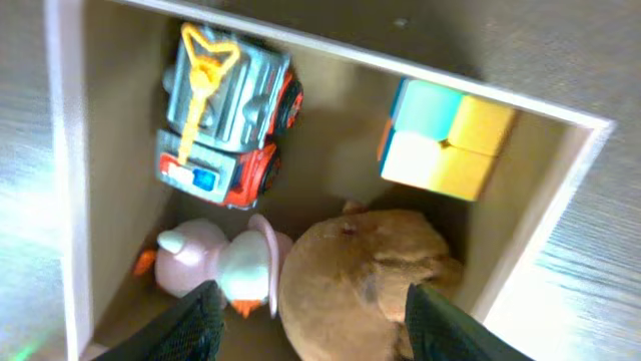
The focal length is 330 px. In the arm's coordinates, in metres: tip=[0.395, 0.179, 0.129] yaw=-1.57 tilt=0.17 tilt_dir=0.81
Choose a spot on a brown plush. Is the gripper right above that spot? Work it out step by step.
Brown plush: at (364, 254)
Spot straight below the gripper: (343, 171)
Gap right in the image ≈ 0.015 m
Gap up in the image ≈ -0.020 m
Image right, in the arm's axes = (cos(yaw), sin(yaw)) = (cos(-1.57), sin(-1.57)) = (0.001, -1.000)
Image up, in the arm's axes = (-sin(yaw), cos(yaw)) = (1.000, 0.001)
Move = gap right · image right + gap up · image up = 0.015 · (0.001, -1.000) + (-0.020) · (1.000, 0.001) = (-0.020, -0.015) m
Goal = tip + move = (0.395, 0.179) + (-0.020, -0.015) = (0.375, 0.164) m
Length of the move = √((-0.020)² + (-0.015)²) = 0.025 m
Lined up (within 0.02 m)? 0.025 ≥ 0.02, so no
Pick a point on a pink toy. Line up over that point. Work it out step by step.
Pink toy: at (198, 257)
Spot straight below the gripper: (343, 171)
Gap right in the image ≈ -0.086 m
Gap up in the image ≈ -0.045 m
Image right, in the arm's axes = (cos(yaw), sin(yaw)) = (cos(-1.57), sin(-1.57)) = (0.001, -1.000)
Image up, in the arm's axes = (-sin(yaw), cos(yaw)) = (1.000, 0.001)
Move = gap right · image right + gap up · image up = -0.086 · (0.001, -1.000) + (-0.045) · (1.000, 0.001) = (-0.045, 0.086) m
Goal = tip + move = (0.395, 0.179) + (-0.045, 0.086) = (0.350, 0.265) m
Length of the move = √((-0.045)² + 0.086²) = 0.097 m
Already lined up (within 0.02 m)? 0.097 ≥ 0.02, so no
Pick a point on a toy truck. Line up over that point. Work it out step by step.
Toy truck: at (230, 81)
Spot straight below the gripper: (343, 171)
Gap right in the image ≈ -0.047 m
Gap up in the image ≈ 0.060 m
Image right, in the arm's axes = (cos(yaw), sin(yaw)) = (cos(-1.57), sin(-1.57)) = (0.001, -1.000)
Image up, in the arm's axes = (-sin(yaw), cos(yaw)) = (1.000, 0.001)
Move = gap right · image right + gap up · image up = -0.047 · (0.001, -1.000) + 0.060 · (1.000, 0.001) = (0.060, 0.047) m
Goal = tip + move = (0.395, 0.179) + (0.060, 0.047) = (0.455, 0.226) m
Length of the move = √(0.060² + 0.047²) = 0.076 m
Already lined up (within 0.02 m)? 0.076 ≥ 0.02, so no
